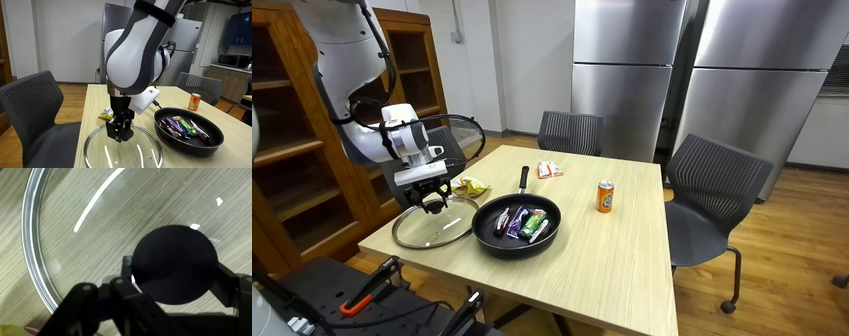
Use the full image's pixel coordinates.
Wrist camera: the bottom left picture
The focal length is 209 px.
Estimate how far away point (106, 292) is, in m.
0.120
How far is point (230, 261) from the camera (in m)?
0.205
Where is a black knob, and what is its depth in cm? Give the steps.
Pixel: (175, 264)
Endpoints: (135, 249), (214, 280)
Span in the image = sqrt((214 - 135)^2 + (280 - 249)^2) = 85 px
Physical span: about 5.7 cm
Distance = focal length * physical span / span in the image = 209 * 5.7 / 85 = 14.0 cm
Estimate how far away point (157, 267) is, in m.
0.142
